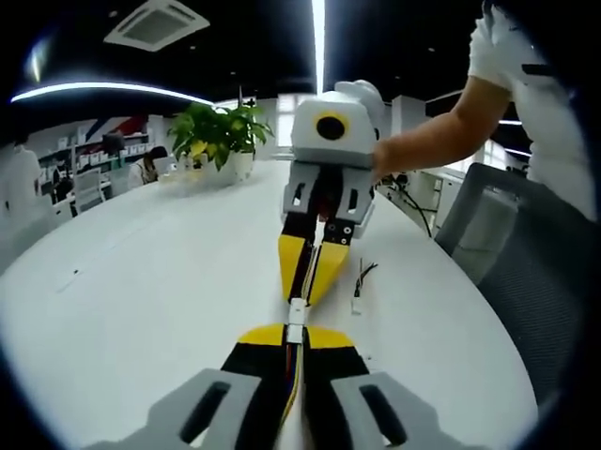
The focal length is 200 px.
What's the range from the camera to point 244,365?
1. 10 centimeters
2. 6 centimeters
3. 16 centimeters
4. 4 centimeters
Answer: 2.
How far away from the viewer does point 369,352 sit?
1. 5 centimeters
2. 3 centimeters
3. 12 centimeters
4. 8 centimeters
Answer: 3.
Determine whether the potted plant seen at 220,142 is positioned at a distance of less than 30 centimeters from the camera.
1. Yes
2. No
Answer: 2.
Pick the nearer of the white desk seen at 140,280 and point 428,112.
1. the white desk seen at 140,280
2. point 428,112
Answer: 1.
How far from the potted plant seen at 220,142 is point 428,112?
1. 1005 centimeters
2. 1879 centimeters
3. 538 centimeters
4. 288 centimeters
Answer: 3.
